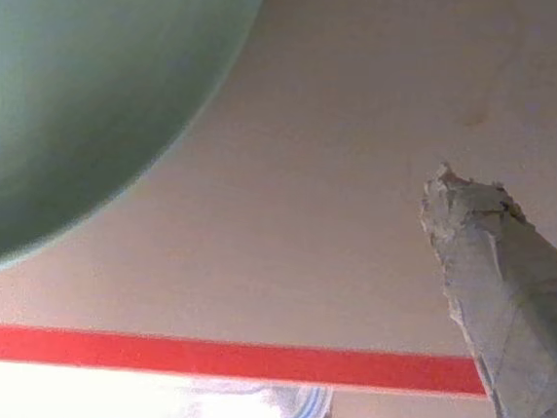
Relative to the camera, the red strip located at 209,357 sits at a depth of 16.3 cm.
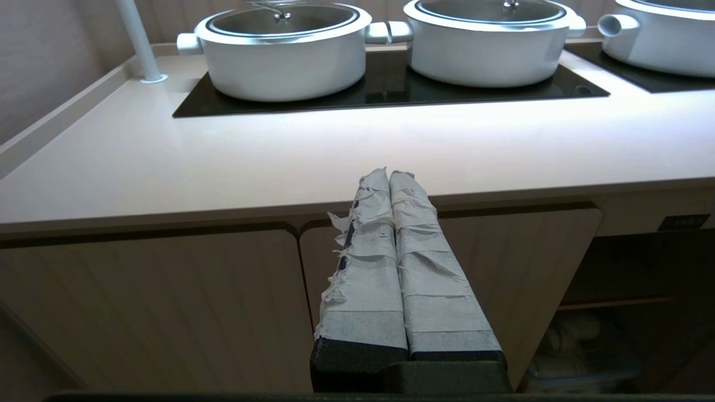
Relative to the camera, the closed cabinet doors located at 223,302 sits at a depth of 49.3 cm.
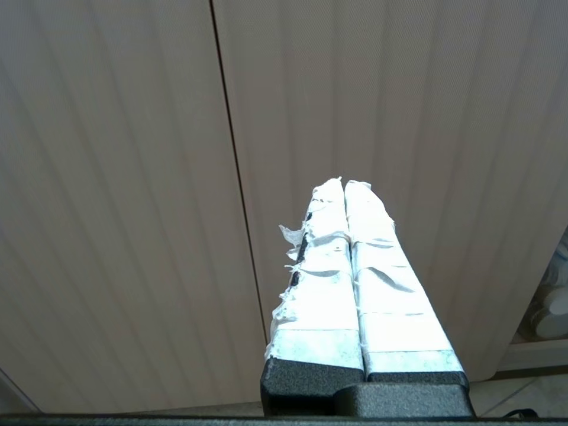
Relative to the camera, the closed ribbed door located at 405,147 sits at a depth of 39.5 cm.
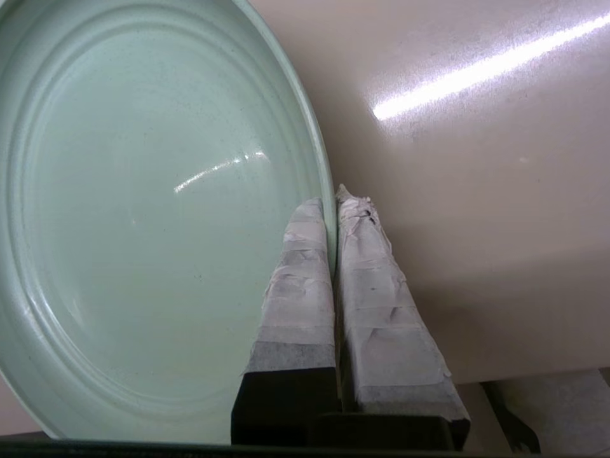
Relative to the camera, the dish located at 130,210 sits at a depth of 19.3 cm.
